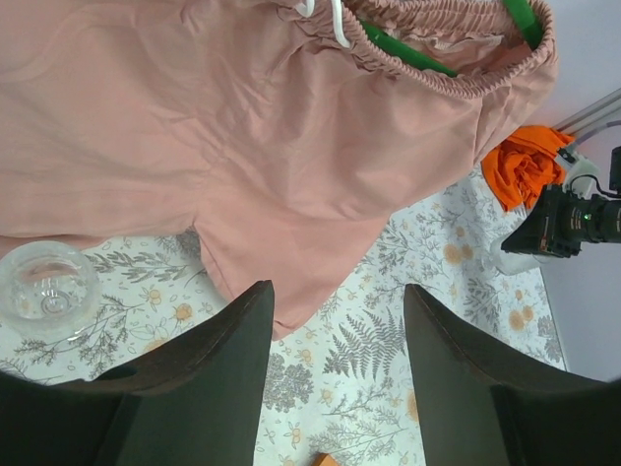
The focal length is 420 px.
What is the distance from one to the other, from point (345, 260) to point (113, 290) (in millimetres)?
299

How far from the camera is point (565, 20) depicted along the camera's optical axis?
579 millimetres

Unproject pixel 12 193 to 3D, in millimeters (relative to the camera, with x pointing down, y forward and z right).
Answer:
(-35, 395, -264)

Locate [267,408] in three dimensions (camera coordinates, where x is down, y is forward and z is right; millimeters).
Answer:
(214, 519, -52)

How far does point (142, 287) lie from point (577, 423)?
1.681ft

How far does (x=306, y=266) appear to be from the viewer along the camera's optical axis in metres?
0.574

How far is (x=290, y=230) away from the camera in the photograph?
566mm

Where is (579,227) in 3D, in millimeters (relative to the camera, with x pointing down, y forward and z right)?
(-8, 534, 360)

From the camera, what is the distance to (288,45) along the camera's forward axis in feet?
0.962

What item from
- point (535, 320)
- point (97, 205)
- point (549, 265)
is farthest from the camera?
point (549, 265)

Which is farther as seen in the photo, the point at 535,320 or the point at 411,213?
the point at 535,320

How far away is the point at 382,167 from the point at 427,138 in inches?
2.42

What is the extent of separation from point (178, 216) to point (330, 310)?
0.819 feet

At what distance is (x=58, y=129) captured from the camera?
339mm

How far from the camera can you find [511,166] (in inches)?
33.69

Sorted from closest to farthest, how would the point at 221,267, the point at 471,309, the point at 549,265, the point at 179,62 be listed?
the point at 179,62
the point at 221,267
the point at 471,309
the point at 549,265

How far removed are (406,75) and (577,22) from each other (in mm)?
491

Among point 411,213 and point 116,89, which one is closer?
point 116,89

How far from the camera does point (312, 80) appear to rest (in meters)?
0.317

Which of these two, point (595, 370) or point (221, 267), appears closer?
point (221, 267)

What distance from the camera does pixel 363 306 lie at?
2.046 ft

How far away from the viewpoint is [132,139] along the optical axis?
37.8 cm

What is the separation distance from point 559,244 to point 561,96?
366 millimetres
